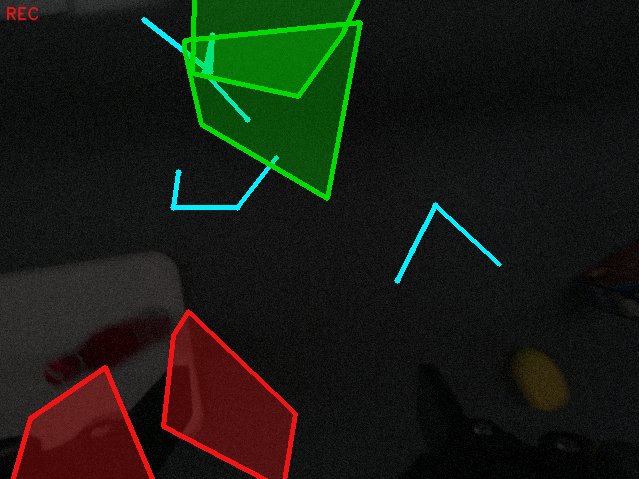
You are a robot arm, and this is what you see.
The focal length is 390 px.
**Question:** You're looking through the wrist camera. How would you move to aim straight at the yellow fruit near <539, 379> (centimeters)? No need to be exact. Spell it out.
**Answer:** twenty-eight centimetres right, sixteen centimetres down

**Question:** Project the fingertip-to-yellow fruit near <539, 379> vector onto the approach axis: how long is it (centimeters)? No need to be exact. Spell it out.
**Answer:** thirty-one centimetres

